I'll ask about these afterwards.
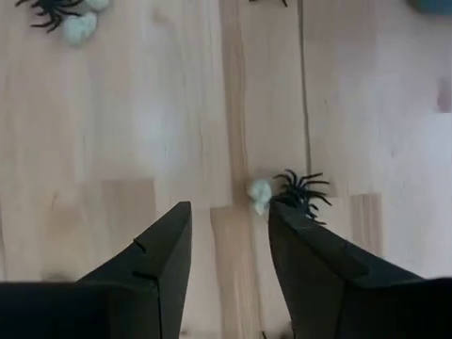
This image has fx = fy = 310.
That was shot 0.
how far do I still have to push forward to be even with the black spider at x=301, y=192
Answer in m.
about 0.062 m
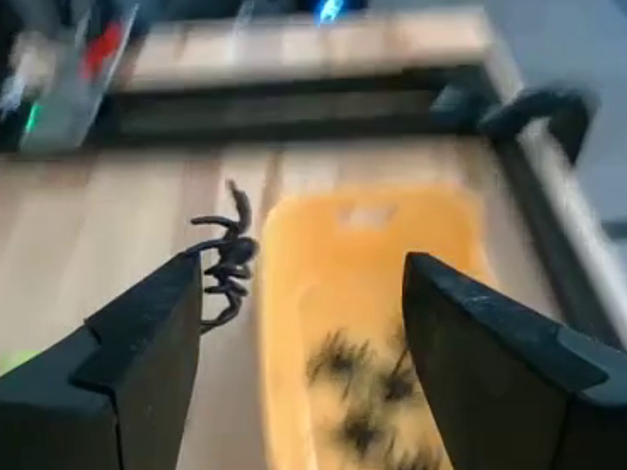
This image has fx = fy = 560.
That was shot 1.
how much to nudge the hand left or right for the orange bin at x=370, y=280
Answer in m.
0.047 m to the right
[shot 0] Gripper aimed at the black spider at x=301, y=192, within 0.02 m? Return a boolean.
false
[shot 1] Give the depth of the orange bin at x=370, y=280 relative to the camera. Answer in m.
about 0.300 m
